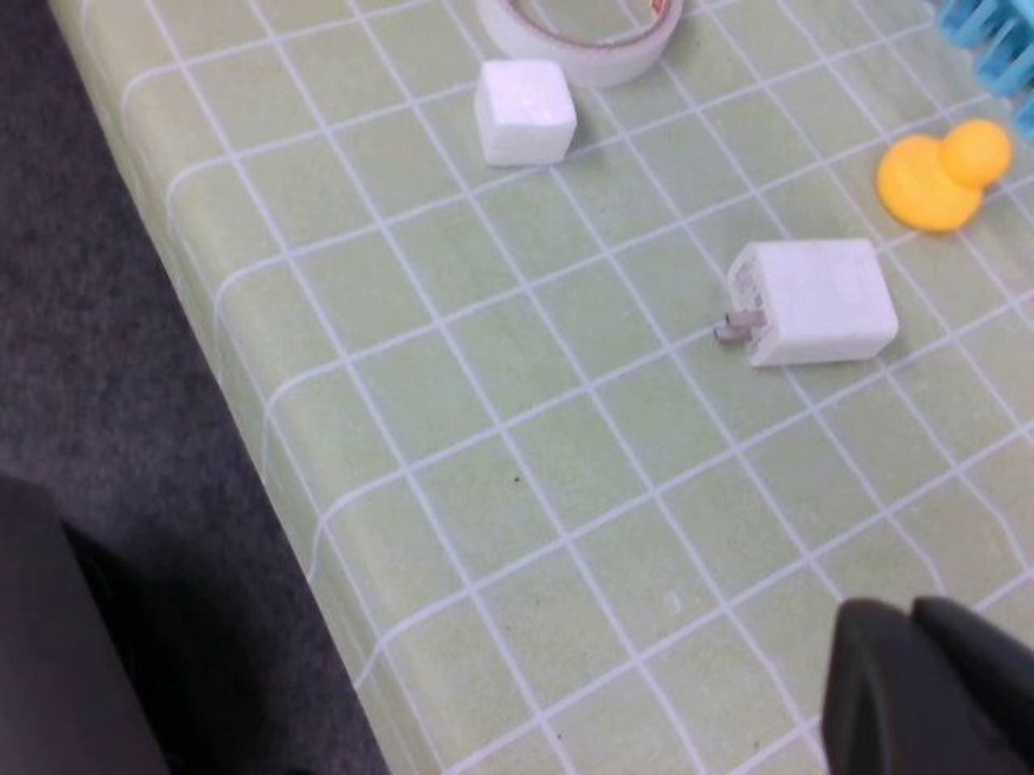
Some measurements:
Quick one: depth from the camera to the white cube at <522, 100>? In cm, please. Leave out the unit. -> 38.3
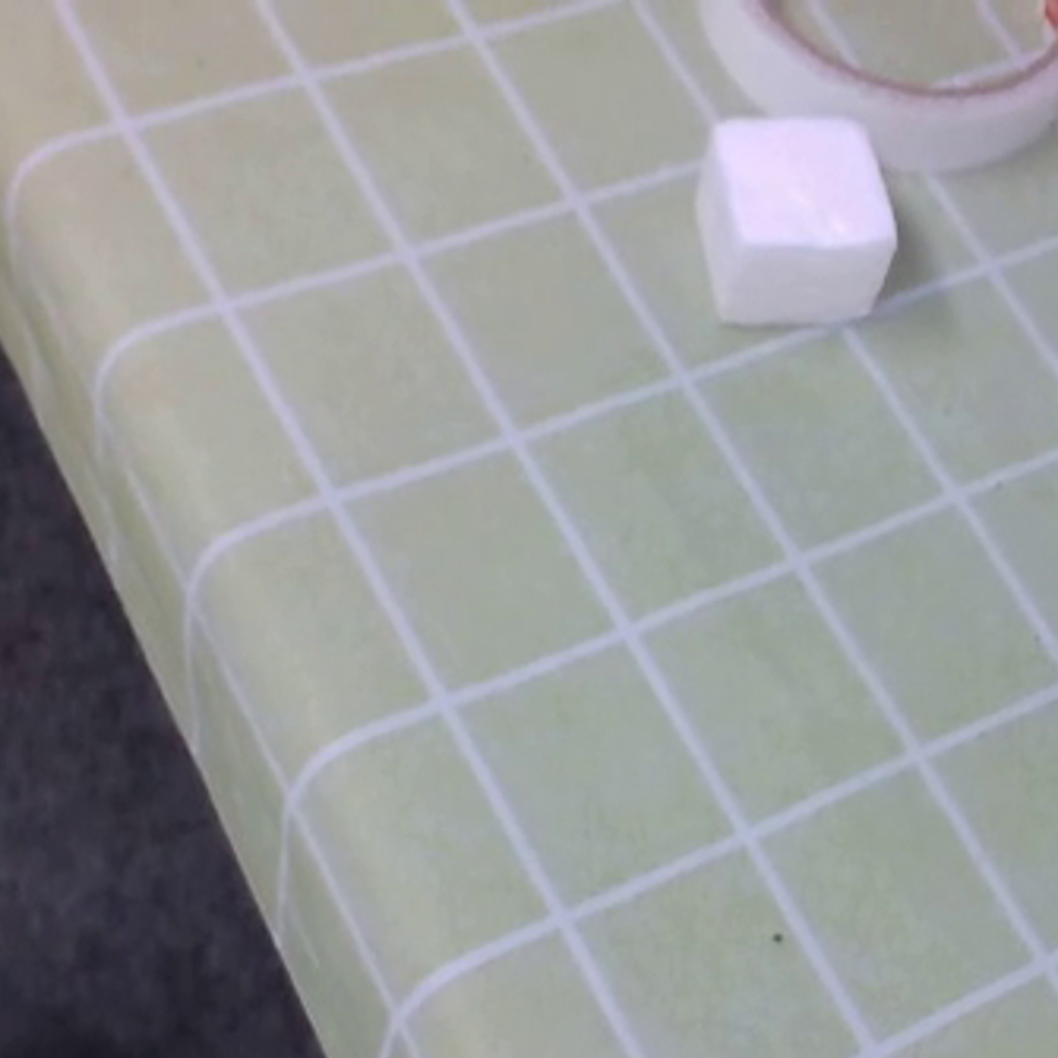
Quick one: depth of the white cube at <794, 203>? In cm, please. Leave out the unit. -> 38.3
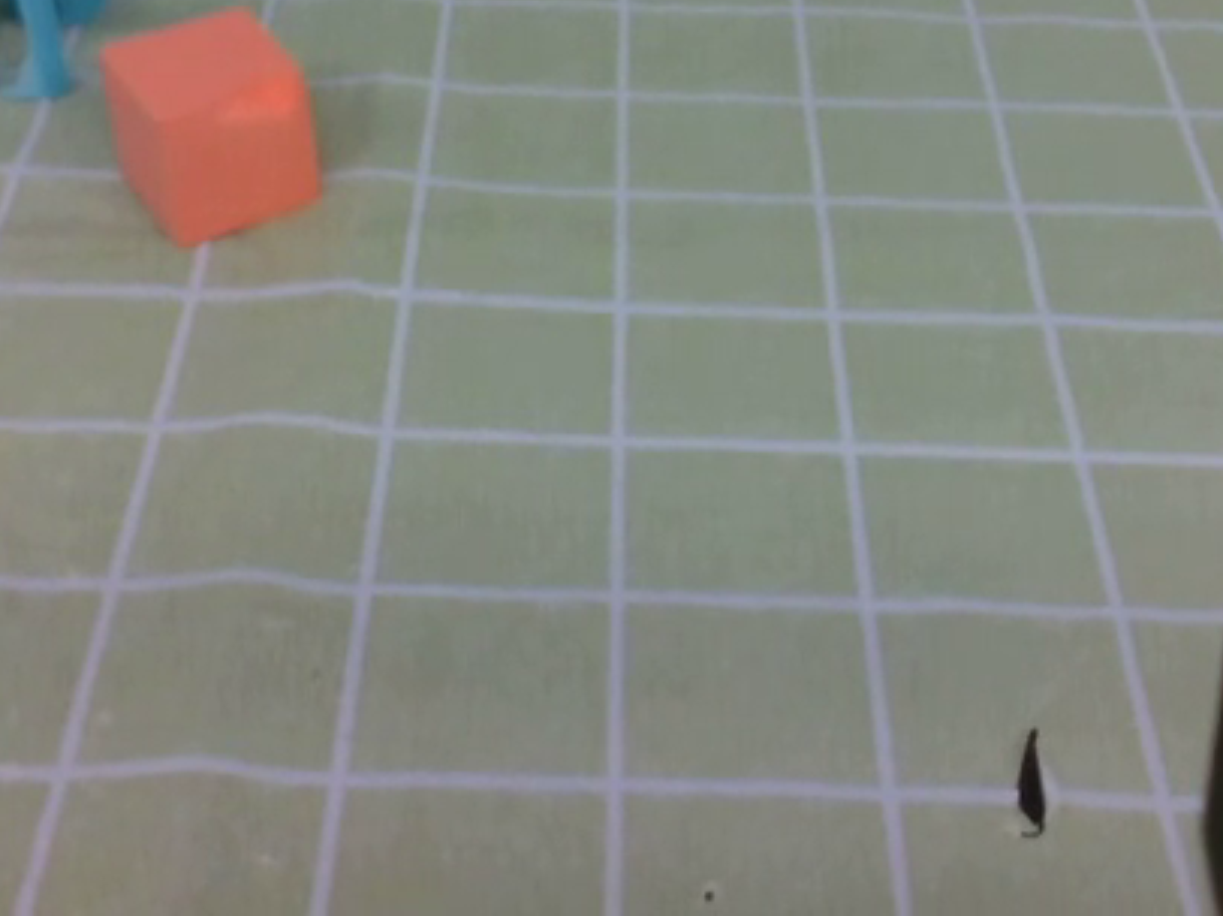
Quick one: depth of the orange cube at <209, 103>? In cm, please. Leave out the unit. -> 38.8
